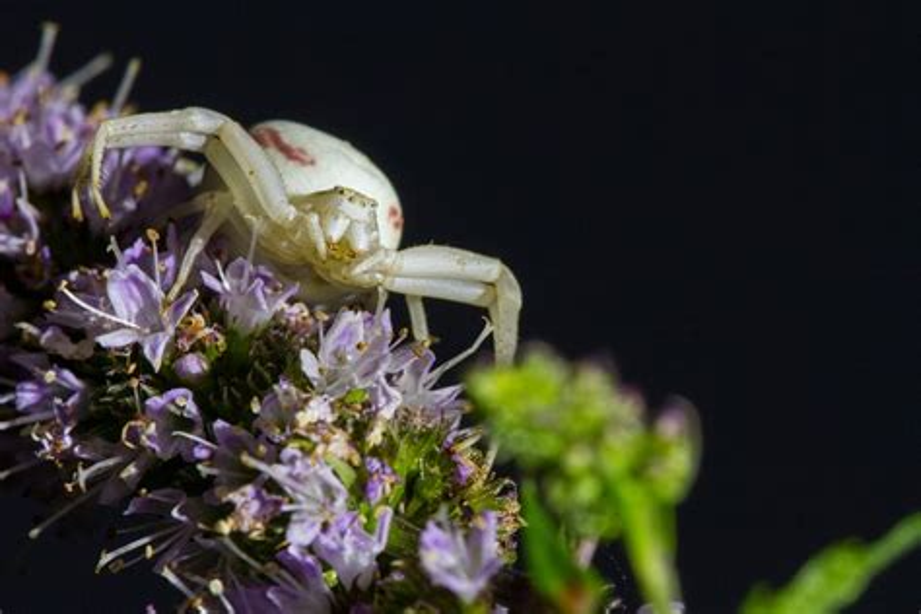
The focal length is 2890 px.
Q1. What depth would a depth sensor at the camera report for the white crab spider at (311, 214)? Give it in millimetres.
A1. 103

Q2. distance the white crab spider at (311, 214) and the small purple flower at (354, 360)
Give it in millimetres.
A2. 7

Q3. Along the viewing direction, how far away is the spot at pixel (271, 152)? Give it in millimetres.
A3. 107

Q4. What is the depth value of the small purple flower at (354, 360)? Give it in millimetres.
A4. 98

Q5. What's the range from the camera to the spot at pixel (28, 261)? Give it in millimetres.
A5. 107

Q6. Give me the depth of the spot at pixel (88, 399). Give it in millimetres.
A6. 102

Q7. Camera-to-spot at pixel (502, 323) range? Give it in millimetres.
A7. 104

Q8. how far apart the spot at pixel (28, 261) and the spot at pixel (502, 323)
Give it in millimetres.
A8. 18

